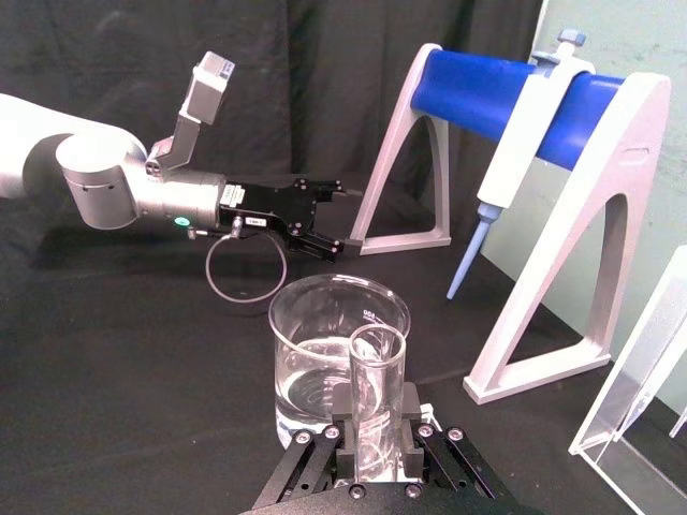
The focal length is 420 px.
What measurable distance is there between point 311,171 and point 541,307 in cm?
57.4

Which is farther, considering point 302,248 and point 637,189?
point 302,248

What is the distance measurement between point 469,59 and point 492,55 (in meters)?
0.51

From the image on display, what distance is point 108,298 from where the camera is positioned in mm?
476

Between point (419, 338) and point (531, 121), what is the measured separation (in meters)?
0.25

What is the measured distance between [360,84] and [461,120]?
47.7cm

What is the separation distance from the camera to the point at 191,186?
0.42 metres

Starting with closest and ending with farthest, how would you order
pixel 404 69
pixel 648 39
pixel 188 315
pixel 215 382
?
pixel 215 382 < pixel 188 315 < pixel 648 39 < pixel 404 69

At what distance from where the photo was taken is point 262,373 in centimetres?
39.7

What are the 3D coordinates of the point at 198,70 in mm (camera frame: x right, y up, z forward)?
(-113, 147, 328)

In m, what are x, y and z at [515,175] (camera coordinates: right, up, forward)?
(0.142, 0.068, 0.345)

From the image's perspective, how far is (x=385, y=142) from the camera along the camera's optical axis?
0.56m

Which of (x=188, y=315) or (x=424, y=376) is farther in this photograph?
(x=188, y=315)

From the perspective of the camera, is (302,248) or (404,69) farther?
(404,69)

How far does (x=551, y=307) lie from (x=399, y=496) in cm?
94.6

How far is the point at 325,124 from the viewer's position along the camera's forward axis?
35.06 inches

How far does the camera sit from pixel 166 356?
407mm

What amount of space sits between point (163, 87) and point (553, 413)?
788 millimetres

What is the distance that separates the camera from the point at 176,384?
37.8 cm

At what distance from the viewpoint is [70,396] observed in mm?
358

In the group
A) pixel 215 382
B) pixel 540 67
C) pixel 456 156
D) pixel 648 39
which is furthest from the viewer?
pixel 456 156

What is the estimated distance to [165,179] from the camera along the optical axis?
415mm

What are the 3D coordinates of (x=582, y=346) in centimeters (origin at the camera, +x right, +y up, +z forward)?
(25.2, -9.3, 44.2)
